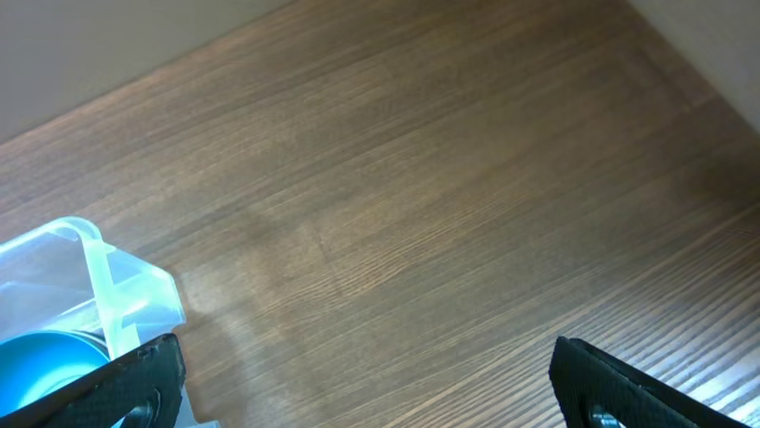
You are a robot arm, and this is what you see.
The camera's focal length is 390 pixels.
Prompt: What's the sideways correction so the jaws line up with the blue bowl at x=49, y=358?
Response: Compared with the fingertips, the blue bowl sits off to the side by 30.2 cm left.

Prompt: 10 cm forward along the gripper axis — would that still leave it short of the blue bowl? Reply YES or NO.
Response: YES

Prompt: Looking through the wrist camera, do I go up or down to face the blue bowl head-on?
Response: To line up on the blue bowl, the camera view shows the gripper should go down.

